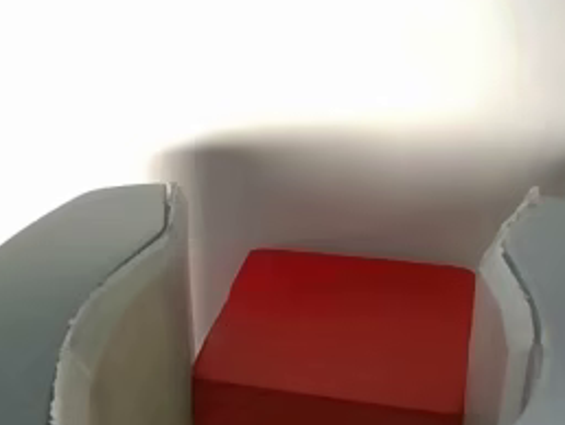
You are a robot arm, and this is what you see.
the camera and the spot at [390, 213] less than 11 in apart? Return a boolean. True
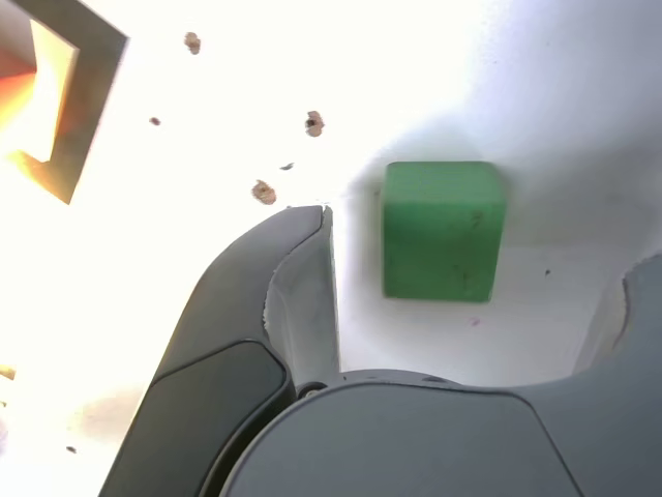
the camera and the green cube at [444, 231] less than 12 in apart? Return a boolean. True
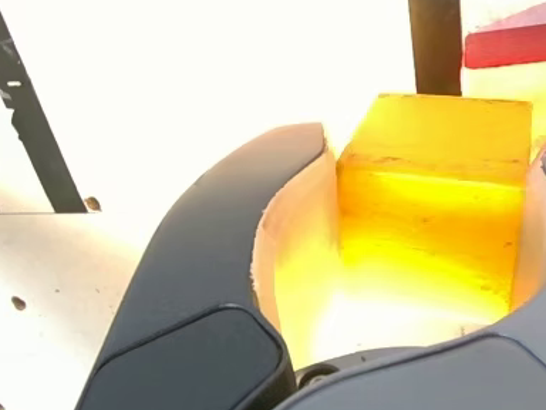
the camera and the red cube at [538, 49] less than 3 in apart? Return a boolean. False
